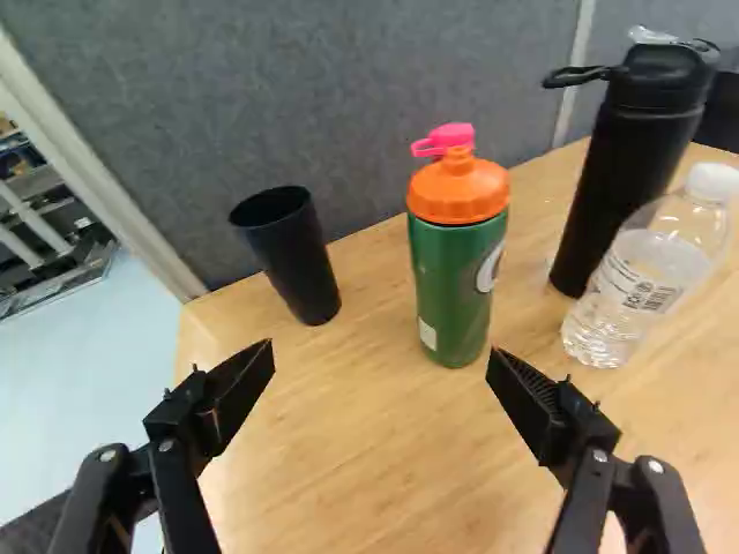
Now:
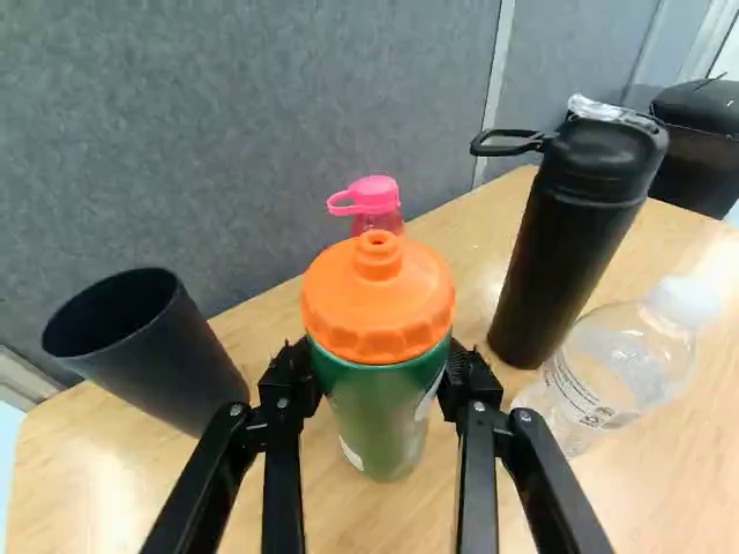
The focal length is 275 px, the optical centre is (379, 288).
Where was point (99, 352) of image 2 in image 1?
[269, 226]
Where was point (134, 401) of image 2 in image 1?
[276, 275]
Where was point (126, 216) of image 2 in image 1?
[261, 161]
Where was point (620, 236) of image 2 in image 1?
[679, 150]
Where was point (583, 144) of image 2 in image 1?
[642, 65]
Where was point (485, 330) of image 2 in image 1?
[547, 271]
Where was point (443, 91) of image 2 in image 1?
[525, 48]
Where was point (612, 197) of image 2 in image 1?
[668, 109]
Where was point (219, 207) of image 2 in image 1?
[323, 158]
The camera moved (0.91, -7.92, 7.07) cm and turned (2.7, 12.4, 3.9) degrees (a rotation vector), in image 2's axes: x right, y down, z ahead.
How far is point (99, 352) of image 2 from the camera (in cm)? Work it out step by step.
In image 1: (269, 226)
Lens distortion: small
With the camera's turn undone = (269, 226) rotated by (-2.7, -12.4, -3.9) degrees = (189, 243)
Disparity in y = 243 - 352 = -109 px
Pixels from centre = 243 - 288 = -45 px
Depth = (focal length * move down - pixels from centre * move ahead) / disparity = (275 * (-7.92) - (-45) * 7.07) / (-109) = (-2178 - (-318.15)) / (-109) = -1859.85 / (-109) = 17.1 cm
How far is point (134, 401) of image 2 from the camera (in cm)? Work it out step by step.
In image 1: (276, 275)
Lens distortion: small
With the camera's turn undone = (276, 275) rotated by (-2.7, -12.4, -3.9) degrees = (201, 297)
Disparity in y = 297 - 401 = -104 px
Pixels from centre = 297 - 288 = 9 px
Depth = (focal length * move down - pixels from centre * move ahead) / disparity = (275 * (-7.92) - 9 * 7.07) / (-104) = (-2178 - 63.63) / (-104) = -2241.63 / (-104) = 21.6 cm
